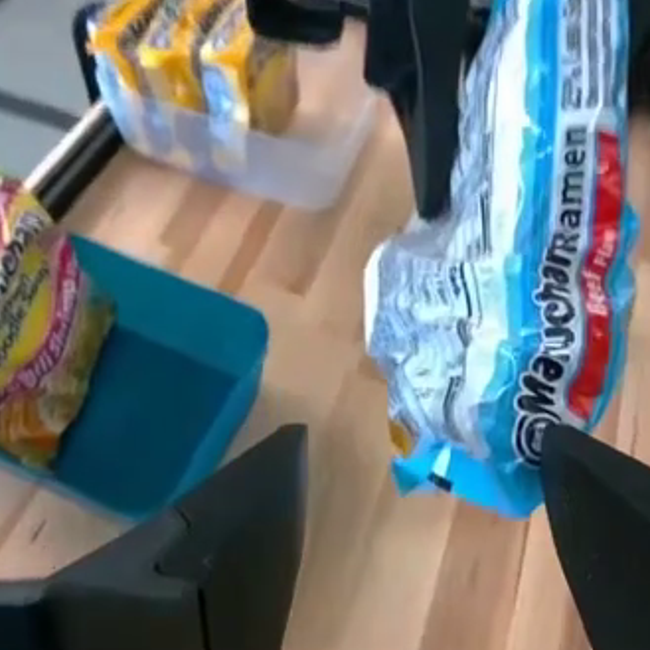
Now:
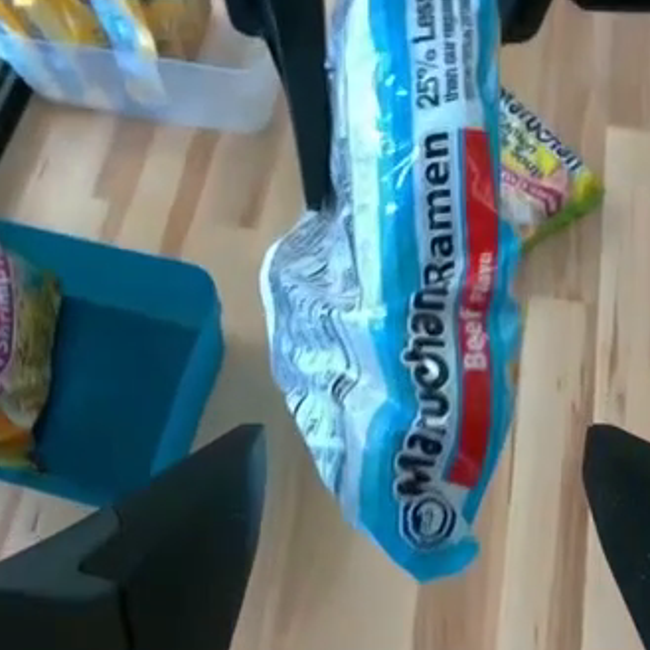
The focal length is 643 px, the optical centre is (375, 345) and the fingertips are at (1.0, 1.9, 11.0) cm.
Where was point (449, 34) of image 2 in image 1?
[593, 60]
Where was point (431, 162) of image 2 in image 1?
[570, 149]
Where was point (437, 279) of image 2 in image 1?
[563, 245]
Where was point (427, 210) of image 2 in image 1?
[562, 187]
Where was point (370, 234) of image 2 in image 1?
[507, 205]
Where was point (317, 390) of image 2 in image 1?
[439, 333]
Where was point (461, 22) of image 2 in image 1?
[603, 54]
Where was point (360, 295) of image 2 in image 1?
[490, 254]
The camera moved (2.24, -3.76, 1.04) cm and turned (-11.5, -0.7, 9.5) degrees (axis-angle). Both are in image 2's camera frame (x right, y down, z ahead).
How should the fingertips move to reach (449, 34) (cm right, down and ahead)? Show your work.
In image 1: (593, 60)
Lens distortion: small
Corrected for the turn = (593, 60) rotated by (11.5, 0.7, -9.5) degrees = (562, -152)
Parallax in y = -152 - 34 = -186 px
Pixels from centre = -152 - 345 = -497 px
Depth = (focal length * move down - pixels from centre * move ahead) / parallax = (643 * (-3.76) - (-497) * 1.04) / (-186) = (-2417.68 - (-516.88)) / (-186) = -1900.8 / (-186) = 10.2 cm
Right of the camera = (x - centre x) * depth / focal length = (449 - 375) * 10.2 / 643 = 1.2 cm
Down from the camera = (y - centre y) * depth / focal length = (34 - 345) * 10.2 / 643 = -4.9 cm
Offset = (right, down, depth) - fingertips = (1.2, -4.9, 10.2) - (1.0, 1.9, 11.0) = (0.2, -6.8, -0.8) cm
Between the fingers? no
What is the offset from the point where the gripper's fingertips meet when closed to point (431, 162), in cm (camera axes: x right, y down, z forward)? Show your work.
In image 1: (570, 149)
Lens distortion: small
Corrected for the turn = (570, 149) rotated by (11.5, 0.7, -9.5) degrees = (547, -38)
Parallax in y = -38 - 162 = -200 px
Pixels from centre = -38 - 345 = -383 px
Depth = (focal length * move down - pixels from centre * move ahead) / parallax = (643 * (-3.76) - (-383) * 1.04) / (-200) = (-2417.68 - (-398.32)) / (-200) = -2019.36 / (-200) = 10.1 cm
Right of the camera = (x - centre x) * depth / focal length = (431 - 375) * 10.1 / 643 = 0.9 cm
Down from the camera = (y - centre y) * depth / focal length = (162 - 345) * 10.1 / 643 = -2.9 cm
Offset = (right, down, depth) - fingertips = (0.9, -2.9, 10.1) - (1.0, 1.9, 11.0) = (-0.1, -4.8, -0.9) cm
Between the fingers? no
